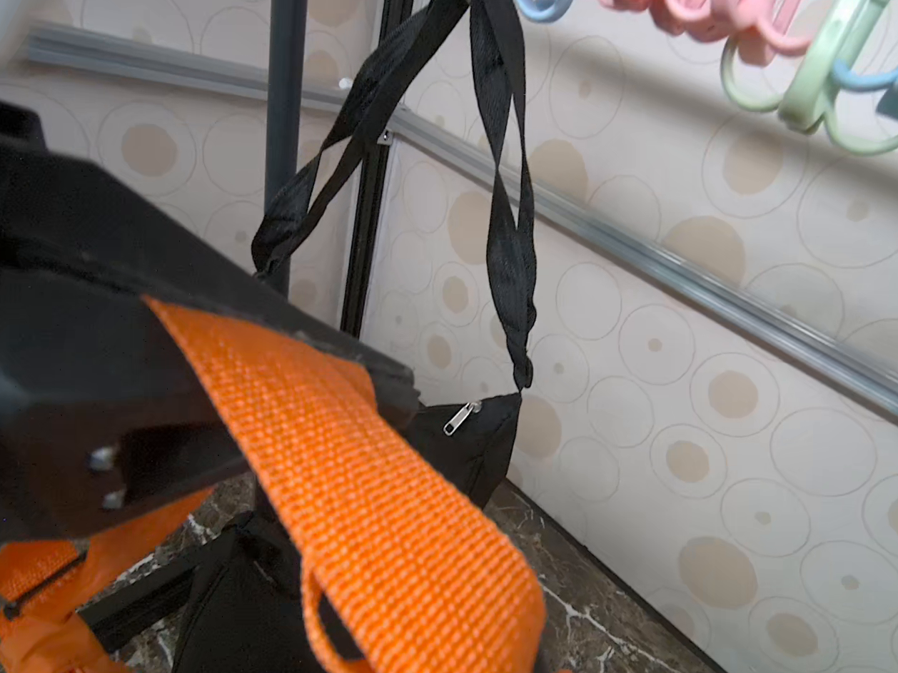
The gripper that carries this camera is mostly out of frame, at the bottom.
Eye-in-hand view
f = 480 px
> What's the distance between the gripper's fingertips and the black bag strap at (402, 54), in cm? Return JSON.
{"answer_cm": 28.0}
